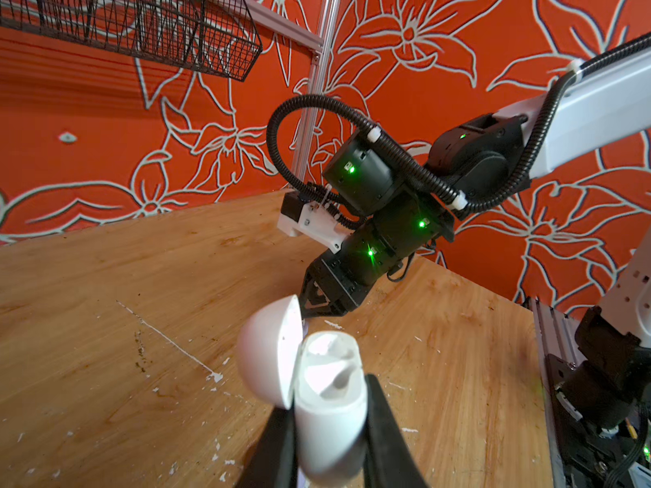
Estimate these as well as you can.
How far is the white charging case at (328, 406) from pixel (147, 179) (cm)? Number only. 61.7
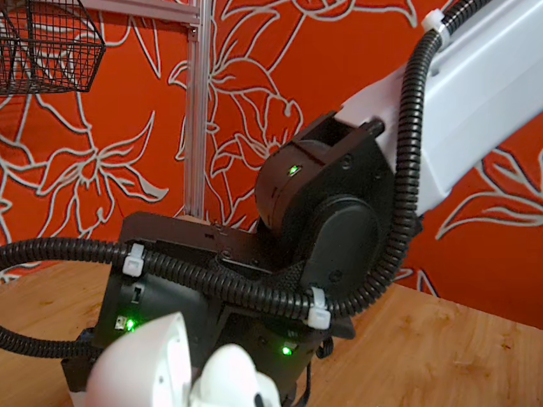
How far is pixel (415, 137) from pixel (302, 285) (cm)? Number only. 8.1
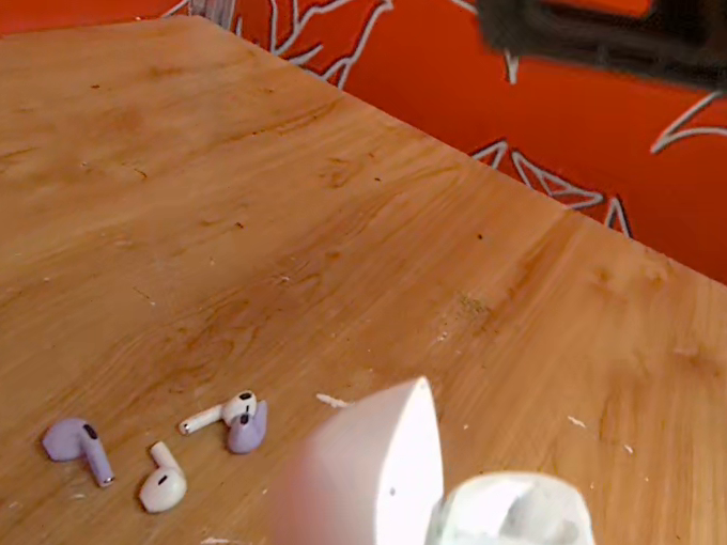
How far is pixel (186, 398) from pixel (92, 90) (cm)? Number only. 32.1
